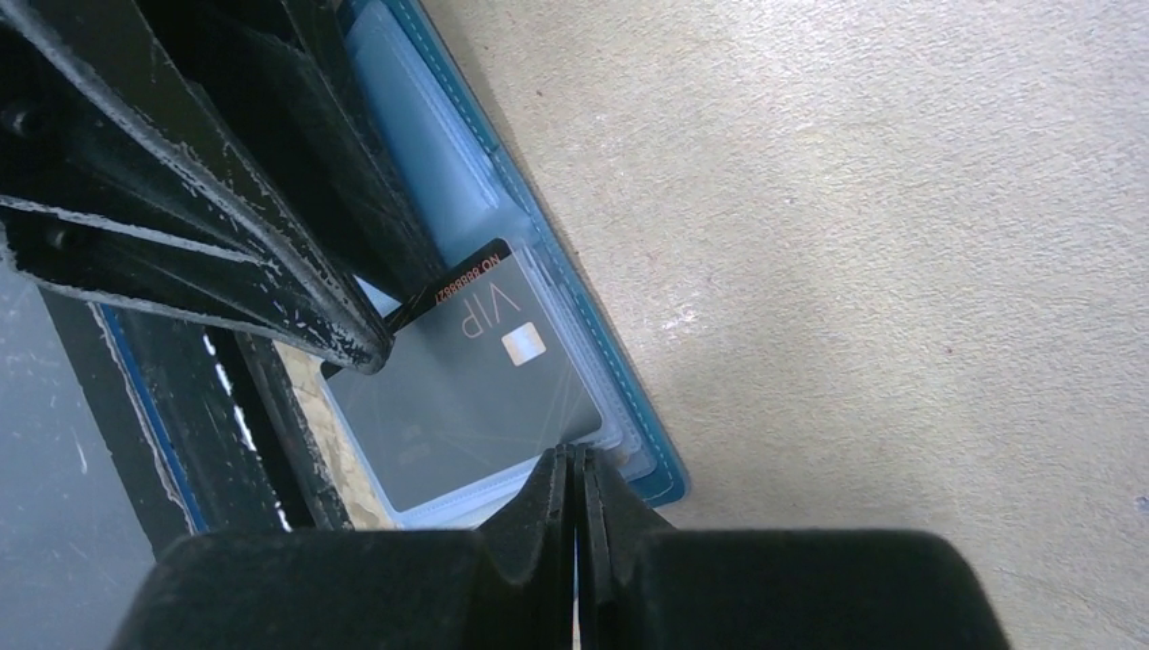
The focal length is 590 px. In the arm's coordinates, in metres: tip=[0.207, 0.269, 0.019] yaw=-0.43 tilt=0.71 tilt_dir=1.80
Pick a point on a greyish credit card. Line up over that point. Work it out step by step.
Greyish credit card: at (476, 398)
Where the gripper would land: (601, 455)
Offset right in the picture: about -0.034 m
Offset up in the picture: about 0.014 m
Picture right, in the arm's axes = (cos(yaw), sin(yaw)) = (cos(-0.43), sin(-0.43)) = (0.909, -0.417)
Picture up, in the arm's axes = (-sin(yaw), cos(yaw)) = (0.417, 0.909)
Move = offset right * picture right + offset up * picture up = -0.034 * (0.909, -0.417) + 0.014 * (0.417, 0.909) = (-0.025, 0.027) m
Target = tip + move = (0.207, 0.269) + (-0.025, 0.027) = (0.182, 0.296) m
Length of the move = sqrt((-0.025)^2 + 0.027^2) = 0.037 m
Lined up to begin with (within 0.02 m)? 0.037 >= 0.02, so no
